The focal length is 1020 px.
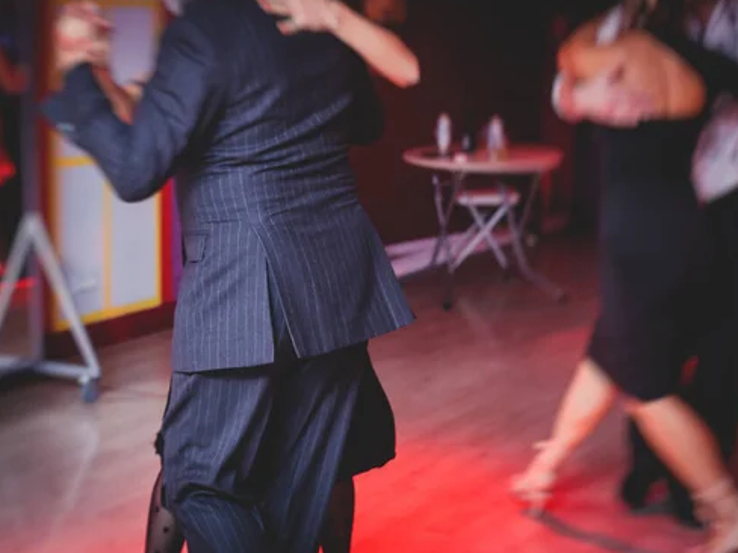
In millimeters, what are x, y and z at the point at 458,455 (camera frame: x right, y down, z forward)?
(322, 642, 3646)

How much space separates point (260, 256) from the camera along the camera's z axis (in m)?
1.75

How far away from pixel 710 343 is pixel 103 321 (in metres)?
2.85

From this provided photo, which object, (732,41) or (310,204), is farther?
(732,41)

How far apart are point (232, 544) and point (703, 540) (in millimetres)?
1788

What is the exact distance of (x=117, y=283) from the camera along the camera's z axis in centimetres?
484

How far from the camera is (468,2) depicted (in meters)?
7.71

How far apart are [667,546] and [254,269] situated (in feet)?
6.06

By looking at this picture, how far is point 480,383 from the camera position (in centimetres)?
452

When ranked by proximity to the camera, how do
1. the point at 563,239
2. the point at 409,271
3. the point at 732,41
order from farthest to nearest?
the point at 563,239, the point at 409,271, the point at 732,41

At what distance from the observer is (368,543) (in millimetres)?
2948

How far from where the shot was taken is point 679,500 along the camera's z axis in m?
3.14

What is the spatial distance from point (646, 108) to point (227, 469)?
1.47 meters

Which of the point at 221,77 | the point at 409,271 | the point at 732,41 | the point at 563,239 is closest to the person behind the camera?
the point at 221,77

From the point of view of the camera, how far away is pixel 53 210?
4.43m

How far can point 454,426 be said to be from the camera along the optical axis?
12.9ft

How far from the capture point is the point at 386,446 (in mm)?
2155

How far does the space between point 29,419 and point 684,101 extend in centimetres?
263

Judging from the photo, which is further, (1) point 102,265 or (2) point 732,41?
(1) point 102,265

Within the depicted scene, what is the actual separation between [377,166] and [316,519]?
5.17 meters

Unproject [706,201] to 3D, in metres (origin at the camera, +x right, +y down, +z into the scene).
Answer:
(0.99, -0.22, 2.99)

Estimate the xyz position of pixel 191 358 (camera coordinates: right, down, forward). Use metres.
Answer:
(-0.31, 0.15, 1.79)

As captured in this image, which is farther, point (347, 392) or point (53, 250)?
point (53, 250)
